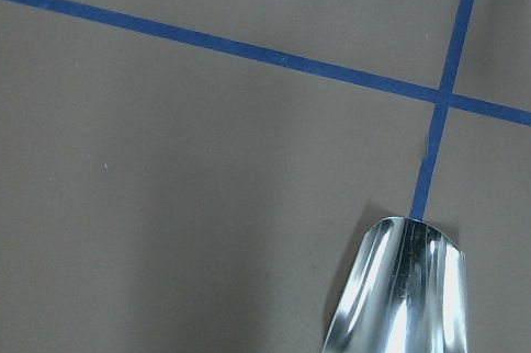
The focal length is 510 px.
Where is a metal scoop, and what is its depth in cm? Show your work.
Location: (397, 333)
Opposite edges: (339, 304), (465, 304)
Size in pixels = 465 - 339 = 126 px
Physical size ≈ 8.5 cm
Depth = focal length · physical size / size in pixels = 510 · 8.5 / 126 = 34.4 cm
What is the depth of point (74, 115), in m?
0.352
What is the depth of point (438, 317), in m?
0.336
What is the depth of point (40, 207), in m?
0.348
